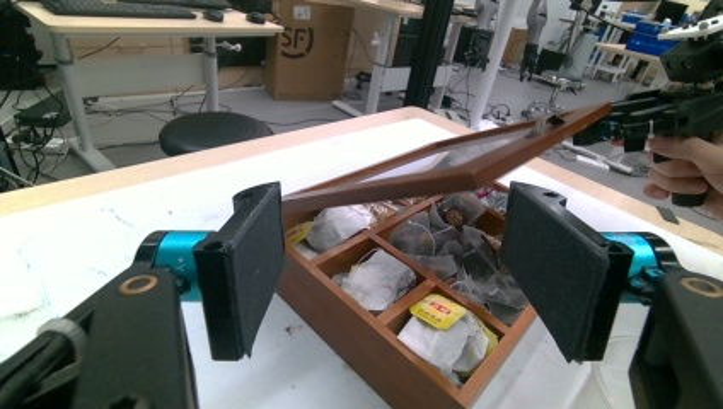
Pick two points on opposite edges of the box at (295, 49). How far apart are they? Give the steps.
Actual span ≈ 56.4 cm
Endpoints: (268, 46), (346, 57)
Span in pixels = √((346 − 268)² + (57 − 46)²) = 79 px
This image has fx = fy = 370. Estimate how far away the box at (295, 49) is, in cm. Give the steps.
Distance from the camera = focal length × actual span / span in pixels = 370 × 56.4 / 79 = 264.2 cm
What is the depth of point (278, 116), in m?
2.466
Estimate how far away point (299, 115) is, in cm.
254.3
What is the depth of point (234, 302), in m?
0.076
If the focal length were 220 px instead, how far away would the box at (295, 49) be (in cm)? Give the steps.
Distance from the camera = focal length × actual span / span in pixels = 220 × 56.4 / 79 = 157.1 cm
